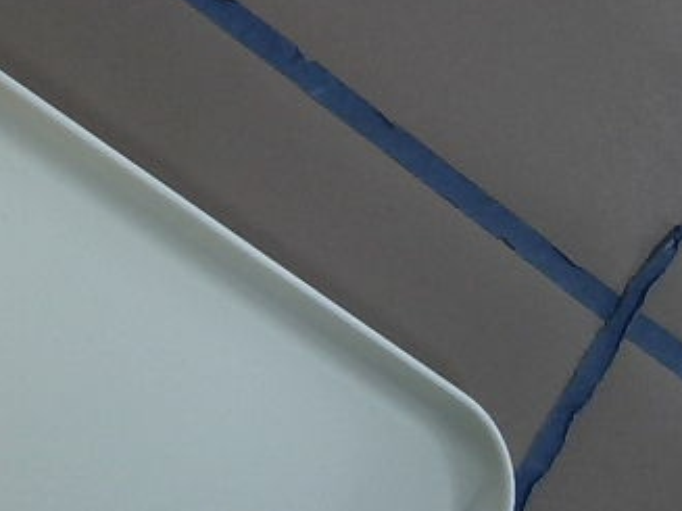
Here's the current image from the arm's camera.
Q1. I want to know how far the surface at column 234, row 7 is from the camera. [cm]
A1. 28.7 cm.

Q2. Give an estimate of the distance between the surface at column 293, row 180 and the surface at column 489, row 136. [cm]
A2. 6.6 cm.

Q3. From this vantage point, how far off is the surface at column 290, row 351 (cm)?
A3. 28.7 cm.

